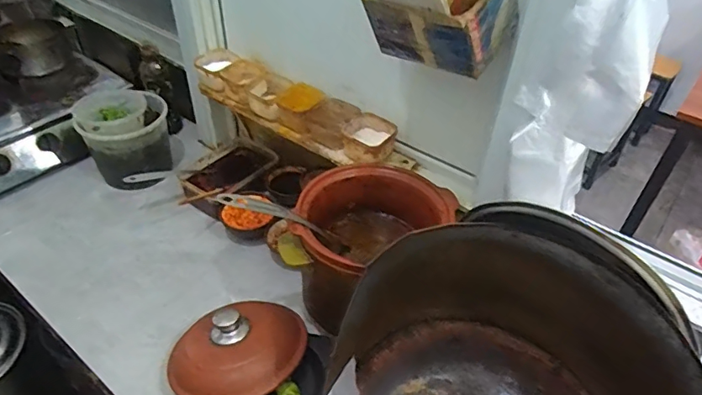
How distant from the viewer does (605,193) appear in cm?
207.3

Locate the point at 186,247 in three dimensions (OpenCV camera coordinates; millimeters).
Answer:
(-317, 97, 949)

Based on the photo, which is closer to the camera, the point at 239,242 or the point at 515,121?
the point at 515,121

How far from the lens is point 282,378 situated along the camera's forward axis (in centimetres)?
69.1

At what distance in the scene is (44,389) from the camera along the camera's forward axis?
3.820 ft

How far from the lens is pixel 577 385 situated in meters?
0.678

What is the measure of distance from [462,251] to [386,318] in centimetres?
14.5

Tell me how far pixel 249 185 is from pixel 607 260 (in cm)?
69.3

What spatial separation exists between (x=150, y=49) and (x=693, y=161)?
2.049m

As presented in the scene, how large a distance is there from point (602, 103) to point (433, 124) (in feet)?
1.089

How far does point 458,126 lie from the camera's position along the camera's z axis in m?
0.792

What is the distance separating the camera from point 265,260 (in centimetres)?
92.3

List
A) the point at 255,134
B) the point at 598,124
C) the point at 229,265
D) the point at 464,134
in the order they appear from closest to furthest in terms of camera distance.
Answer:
the point at 598,124 → the point at 464,134 → the point at 229,265 → the point at 255,134

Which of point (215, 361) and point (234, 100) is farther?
point (234, 100)

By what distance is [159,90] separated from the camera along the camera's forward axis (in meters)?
1.101

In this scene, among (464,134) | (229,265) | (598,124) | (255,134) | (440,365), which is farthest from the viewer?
(255,134)

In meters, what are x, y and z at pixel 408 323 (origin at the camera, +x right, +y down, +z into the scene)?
(0.087, 0.193, 0.747)

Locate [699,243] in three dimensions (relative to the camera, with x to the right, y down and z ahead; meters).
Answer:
(1.070, 0.141, 1.509)

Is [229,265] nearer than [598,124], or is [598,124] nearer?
[598,124]

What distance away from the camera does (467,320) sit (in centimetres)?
76.1

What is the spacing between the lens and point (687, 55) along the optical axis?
1.947 meters

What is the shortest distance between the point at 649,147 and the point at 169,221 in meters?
2.015

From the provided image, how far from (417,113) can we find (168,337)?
542 mm
